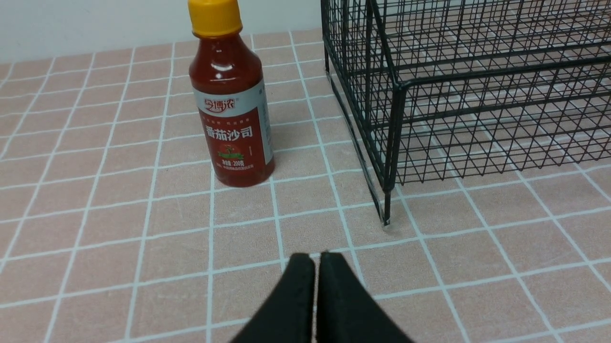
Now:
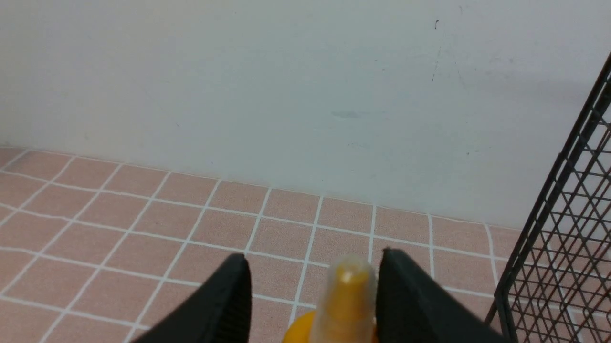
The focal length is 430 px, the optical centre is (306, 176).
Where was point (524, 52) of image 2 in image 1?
out of view
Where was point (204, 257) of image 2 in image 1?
[138, 88]
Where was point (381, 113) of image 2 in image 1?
out of view
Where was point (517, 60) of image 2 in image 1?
out of view
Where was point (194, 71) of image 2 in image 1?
out of view
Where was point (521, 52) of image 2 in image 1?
out of view
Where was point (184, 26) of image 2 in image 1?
out of view
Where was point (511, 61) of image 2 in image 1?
out of view
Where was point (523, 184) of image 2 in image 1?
out of view
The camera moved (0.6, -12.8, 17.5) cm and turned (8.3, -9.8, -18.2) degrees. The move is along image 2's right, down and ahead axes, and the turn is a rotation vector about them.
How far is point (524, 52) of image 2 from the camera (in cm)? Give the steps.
Match in image 1: out of view, so can't triangulate
Depth ≈ 31.5 cm
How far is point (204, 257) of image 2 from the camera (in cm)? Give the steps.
Match in image 1: (138, 88)
Lens distortion: small
Without the rotation = (138, 88) rotated by (-8.3, 9.8, 18.2) degrees = (244, 120)
Disparity in y = 120 - 257 = -137 px
Pixels from centre = 120 - 176 = -56 px
Depth = (focal length · move down - pixels from centre · move ahead) / disparity = (430 · (-12.8) - (-56) · 17.5) / (-137) = (-5504 - (-980)) / (-137) = -4524 / (-137) = 33.0 cm
